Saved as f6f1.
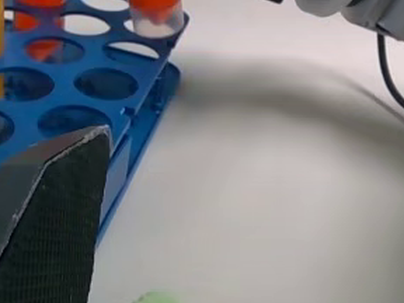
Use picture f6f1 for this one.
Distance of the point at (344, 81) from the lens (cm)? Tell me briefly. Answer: Close to 38.3 centimeters.
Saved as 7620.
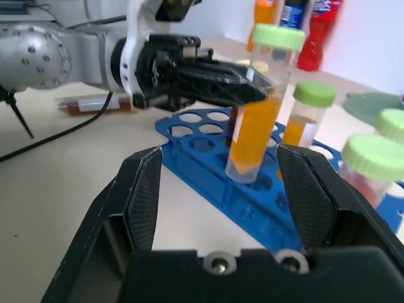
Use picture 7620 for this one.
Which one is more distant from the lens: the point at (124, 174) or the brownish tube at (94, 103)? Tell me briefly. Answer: the brownish tube at (94, 103)
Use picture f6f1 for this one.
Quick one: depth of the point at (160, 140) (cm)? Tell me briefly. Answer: Looks like 29.0 centimeters.
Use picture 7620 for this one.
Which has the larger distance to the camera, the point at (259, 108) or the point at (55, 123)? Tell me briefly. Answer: The point at (55, 123) is more distant.
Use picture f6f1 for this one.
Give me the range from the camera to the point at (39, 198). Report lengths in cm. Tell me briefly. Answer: It's about 7.3 centimeters away.
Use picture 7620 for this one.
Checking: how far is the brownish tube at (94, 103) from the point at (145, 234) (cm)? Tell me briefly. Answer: Roughly 32.1 centimeters in a straight line.
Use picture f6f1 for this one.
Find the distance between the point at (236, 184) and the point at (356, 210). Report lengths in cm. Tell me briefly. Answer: The distance is about 6.1 centimeters.
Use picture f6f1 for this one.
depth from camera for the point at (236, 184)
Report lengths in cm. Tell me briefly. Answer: 27.3 centimeters from the camera.
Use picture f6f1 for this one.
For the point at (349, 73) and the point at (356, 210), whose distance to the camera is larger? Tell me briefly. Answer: The point at (349, 73), it's more distant.
